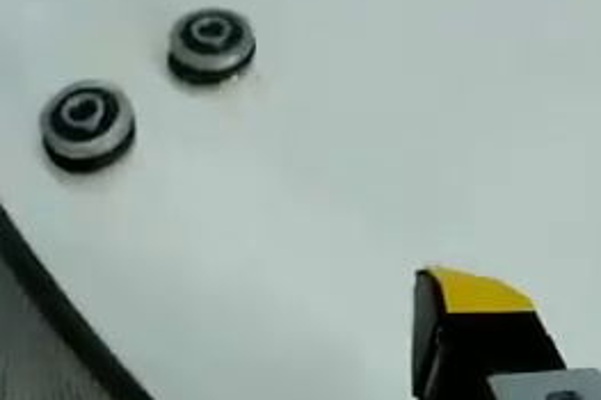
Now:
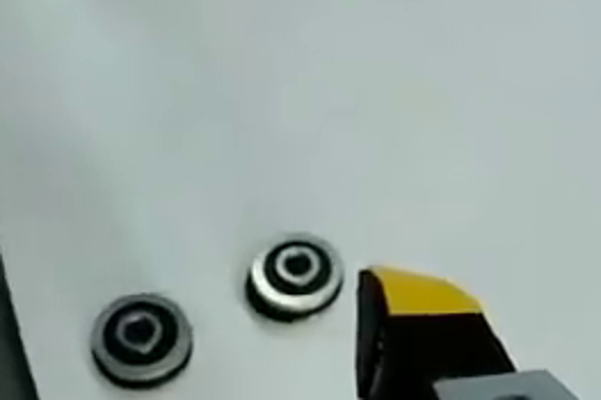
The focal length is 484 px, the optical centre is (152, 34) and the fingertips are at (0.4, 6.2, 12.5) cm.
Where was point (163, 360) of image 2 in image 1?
[110, 131]
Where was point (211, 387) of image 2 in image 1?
[159, 159]
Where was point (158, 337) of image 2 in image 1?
[101, 112]
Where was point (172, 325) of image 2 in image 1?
[112, 101]
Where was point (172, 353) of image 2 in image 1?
[117, 124]
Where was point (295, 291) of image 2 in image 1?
[213, 51]
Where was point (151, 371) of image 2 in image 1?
[101, 145]
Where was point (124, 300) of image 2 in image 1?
[64, 91]
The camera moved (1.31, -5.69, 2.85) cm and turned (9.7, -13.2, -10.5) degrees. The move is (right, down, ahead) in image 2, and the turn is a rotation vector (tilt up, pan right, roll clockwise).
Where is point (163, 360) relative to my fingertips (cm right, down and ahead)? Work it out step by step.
Match in image 1: (110, 131)
Lens distortion: too large to triangulate
Estimated depth ≈ 16.0 cm
Right of the camera ≈ 0.4 cm
Down from the camera ≈ 12.8 cm
Offset = (right, down, depth) - fingertips = (0.4, 12.8, 16.0) - (0.4, 6.2, 12.5) = (0.0, 6.6, 3.5) cm
If I closed now, would that point be between the fingertips? no
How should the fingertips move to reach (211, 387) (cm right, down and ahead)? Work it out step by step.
Match in image 1: (159, 159)
Lens distortion: too large to triangulate
Estimated depth ≈ 16.1 cm
Right of the camera ≈ 2.4 cm
Down from the camera ≈ 14.6 cm
Offset = (right, down, depth) - fingertips = (2.4, 14.6, 16.1) - (0.4, 6.2, 12.5) = (2.0, 8.4, 3.6) cm
If I closed now, would that point be between the fingertips? no
